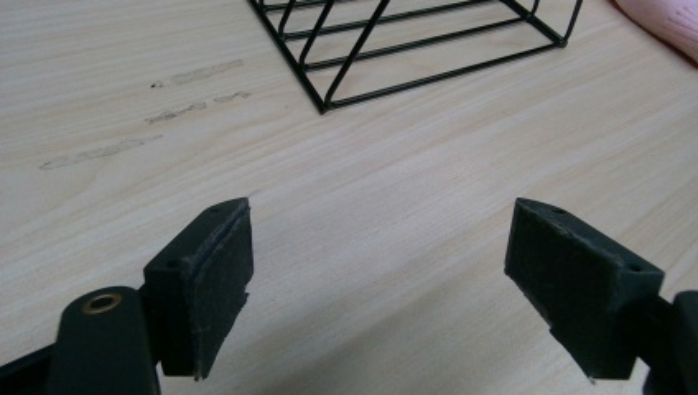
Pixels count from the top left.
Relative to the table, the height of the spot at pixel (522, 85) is 0.0 cm.
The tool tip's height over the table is 3.9 cm.
